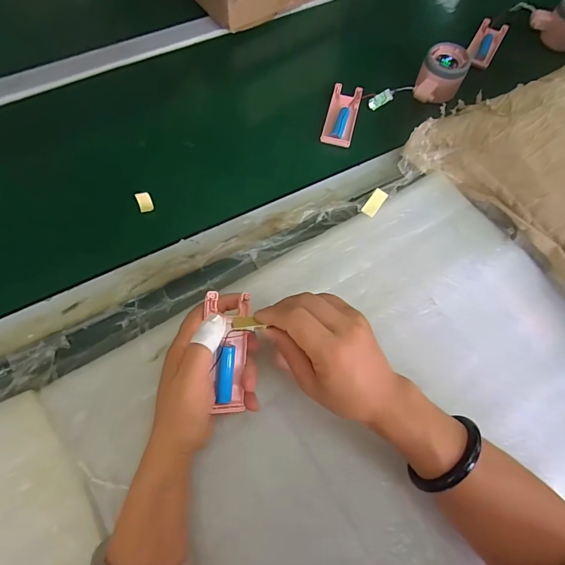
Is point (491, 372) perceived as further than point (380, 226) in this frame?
No

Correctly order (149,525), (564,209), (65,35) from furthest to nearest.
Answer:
(65,35) → (564,209) → (149,525)

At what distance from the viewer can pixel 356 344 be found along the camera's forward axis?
28.0cm

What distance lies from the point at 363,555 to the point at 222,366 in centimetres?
20.2

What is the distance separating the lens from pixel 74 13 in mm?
765

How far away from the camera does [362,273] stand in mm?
424

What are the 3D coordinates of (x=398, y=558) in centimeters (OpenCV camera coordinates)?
(10.0, 23.7, 33.3)

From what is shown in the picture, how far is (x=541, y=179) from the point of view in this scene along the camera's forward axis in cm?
38.8

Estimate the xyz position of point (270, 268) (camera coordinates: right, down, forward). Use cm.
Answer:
(-1.3, -1.5, 42.6)

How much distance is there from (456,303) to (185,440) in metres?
0.302

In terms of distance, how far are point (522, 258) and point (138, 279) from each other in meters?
0.416

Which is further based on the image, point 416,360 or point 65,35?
point 65,35

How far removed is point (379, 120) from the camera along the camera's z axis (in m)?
0.545

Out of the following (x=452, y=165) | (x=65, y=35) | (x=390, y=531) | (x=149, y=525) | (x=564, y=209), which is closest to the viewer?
(x=149, y=525)

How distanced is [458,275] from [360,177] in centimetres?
16.6

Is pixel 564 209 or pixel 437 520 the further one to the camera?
pixel 564 209

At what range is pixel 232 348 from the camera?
0.332m

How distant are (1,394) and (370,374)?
0.341 m

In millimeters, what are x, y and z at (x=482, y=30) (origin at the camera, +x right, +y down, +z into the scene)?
(303, -382, 588)

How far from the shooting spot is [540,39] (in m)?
0.594

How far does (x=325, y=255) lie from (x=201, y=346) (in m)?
0.192

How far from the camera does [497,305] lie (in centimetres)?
41.3

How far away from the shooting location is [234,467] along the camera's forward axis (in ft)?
1.162
